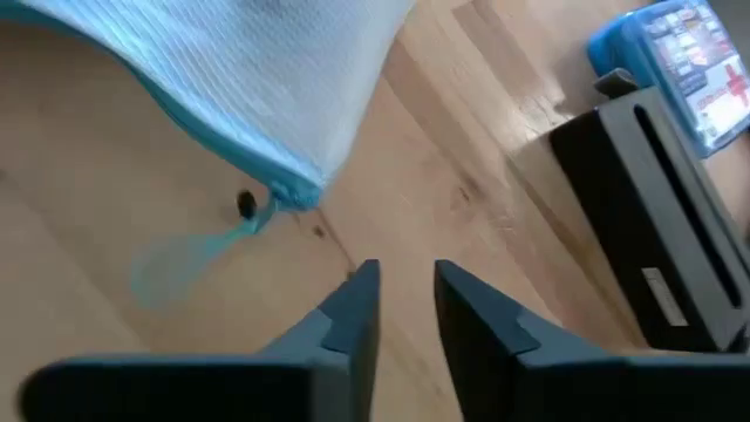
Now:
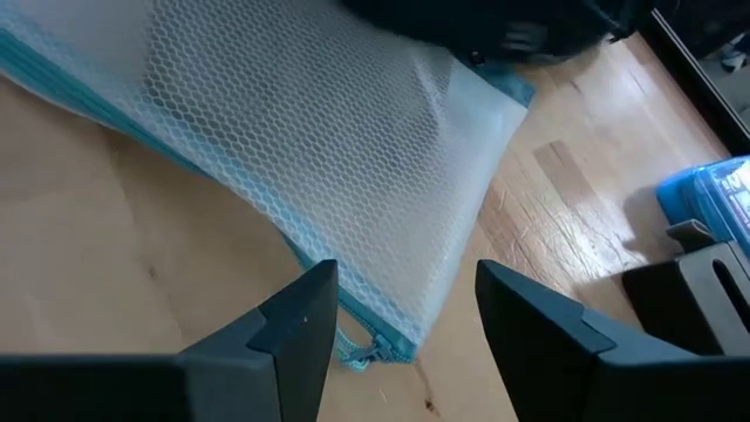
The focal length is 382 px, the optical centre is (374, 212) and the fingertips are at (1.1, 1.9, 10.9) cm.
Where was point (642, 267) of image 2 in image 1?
[567, 122]
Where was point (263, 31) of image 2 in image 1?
out of view
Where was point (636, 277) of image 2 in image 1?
[562, 133]
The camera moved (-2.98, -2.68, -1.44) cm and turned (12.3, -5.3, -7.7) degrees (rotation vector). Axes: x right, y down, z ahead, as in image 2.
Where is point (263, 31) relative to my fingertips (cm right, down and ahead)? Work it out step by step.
Same point in image 1: out of view, so can't triangulate
Depth by eye ≈ 19.5 cm
Right of the camera ≈ -5.7 cm
Down from the camera ≈ -9.4 cm
From the fingertips = (right, down, depth) - fingertips = (-5.7, -9.4, 19.5) - (1.1, 1.9, 10.9) = (-6.8, -11.3, 8.6) cm
Between the fingers? no
